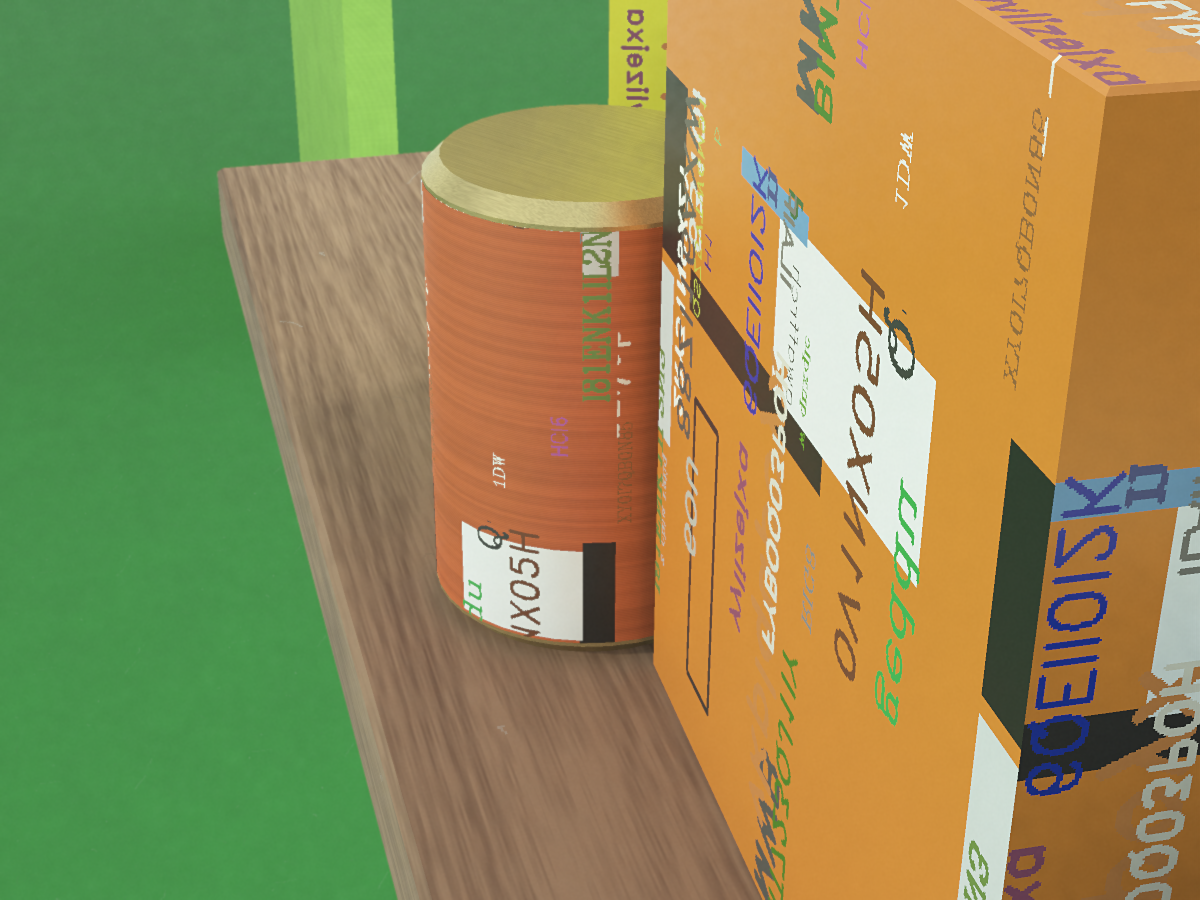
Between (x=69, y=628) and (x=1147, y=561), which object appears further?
(x=69, y=628)

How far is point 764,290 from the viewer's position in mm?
329

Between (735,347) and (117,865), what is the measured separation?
1.35 m

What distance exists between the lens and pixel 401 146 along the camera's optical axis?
3.20 meters

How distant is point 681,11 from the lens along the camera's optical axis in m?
0.36

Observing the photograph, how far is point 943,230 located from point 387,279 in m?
0.41

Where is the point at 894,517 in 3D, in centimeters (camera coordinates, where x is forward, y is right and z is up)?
(27.9, 4.3, -1.0)

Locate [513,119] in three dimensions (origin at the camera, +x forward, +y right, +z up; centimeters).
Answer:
(44.5, -2.0, 7.6)

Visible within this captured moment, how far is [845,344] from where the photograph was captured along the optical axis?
292 mm

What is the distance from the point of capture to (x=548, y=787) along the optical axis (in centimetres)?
40.2

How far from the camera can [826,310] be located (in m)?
0.30

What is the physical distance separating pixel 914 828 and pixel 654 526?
15.6 centimetres

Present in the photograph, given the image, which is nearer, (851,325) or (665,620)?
(851,325)

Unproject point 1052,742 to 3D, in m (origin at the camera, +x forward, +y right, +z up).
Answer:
(0.244, 0.057, -0.037)

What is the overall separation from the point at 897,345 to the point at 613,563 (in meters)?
0.17

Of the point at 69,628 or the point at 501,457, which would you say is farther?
the point at 69,628

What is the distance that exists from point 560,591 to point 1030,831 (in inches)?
7.78

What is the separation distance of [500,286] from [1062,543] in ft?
0.65

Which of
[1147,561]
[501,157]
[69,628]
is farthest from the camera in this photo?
[69,628]

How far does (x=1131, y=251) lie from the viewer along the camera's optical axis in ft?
0.70

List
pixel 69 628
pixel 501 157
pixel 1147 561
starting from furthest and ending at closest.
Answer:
pixel 69 628 > pixel 501 157 > pixel 1147 561

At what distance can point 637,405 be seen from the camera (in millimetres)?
415

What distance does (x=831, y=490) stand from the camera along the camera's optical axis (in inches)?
12.03
